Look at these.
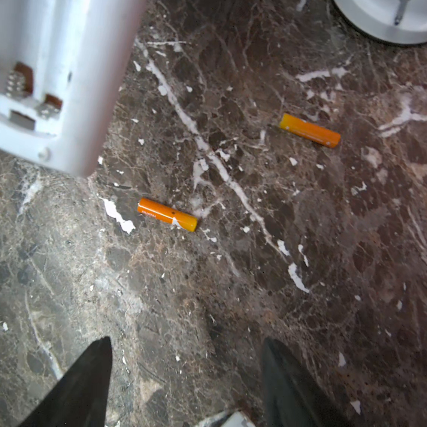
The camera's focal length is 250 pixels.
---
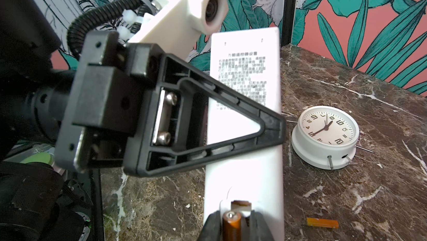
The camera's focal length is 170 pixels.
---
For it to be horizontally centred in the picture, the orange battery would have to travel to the left.
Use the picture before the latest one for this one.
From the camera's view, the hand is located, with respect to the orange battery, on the right.
